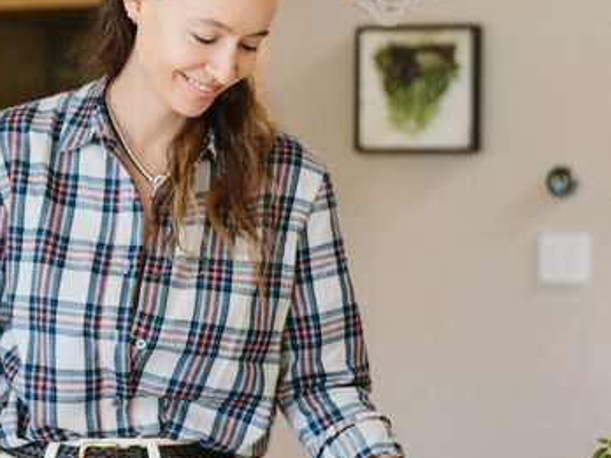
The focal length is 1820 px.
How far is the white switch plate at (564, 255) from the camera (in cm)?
408.6
